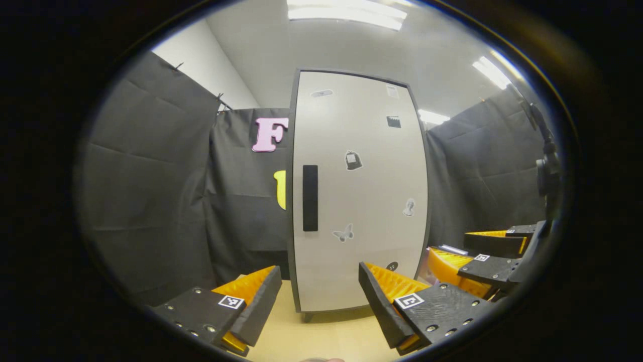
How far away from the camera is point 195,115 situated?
0.84 metres

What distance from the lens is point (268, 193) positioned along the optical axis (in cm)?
110.8

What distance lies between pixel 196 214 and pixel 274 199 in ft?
1.99

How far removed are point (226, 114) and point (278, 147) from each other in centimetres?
65.0

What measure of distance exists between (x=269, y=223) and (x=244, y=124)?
0.95 metres

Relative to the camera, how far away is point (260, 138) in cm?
119.4

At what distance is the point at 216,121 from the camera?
43.68 inches

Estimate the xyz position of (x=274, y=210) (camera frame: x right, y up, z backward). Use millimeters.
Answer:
(-326, -217, -1085)

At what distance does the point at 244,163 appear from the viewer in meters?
1.11

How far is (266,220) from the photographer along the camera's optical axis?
41.63 inches

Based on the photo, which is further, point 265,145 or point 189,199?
point 265,145

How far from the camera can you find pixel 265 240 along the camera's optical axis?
3.374 ft

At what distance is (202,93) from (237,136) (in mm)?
579

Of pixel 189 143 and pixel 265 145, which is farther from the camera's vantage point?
pixel 265 145

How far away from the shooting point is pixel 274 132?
3.997 feet

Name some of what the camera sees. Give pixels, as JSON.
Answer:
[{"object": "wooden tabletop", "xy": [321, 337]}, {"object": "cabinet door", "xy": [358, 191]}, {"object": "dark handle", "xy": [310, 198]}]

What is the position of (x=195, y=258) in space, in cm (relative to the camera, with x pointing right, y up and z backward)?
(-87.4, -59.3, -74.7)
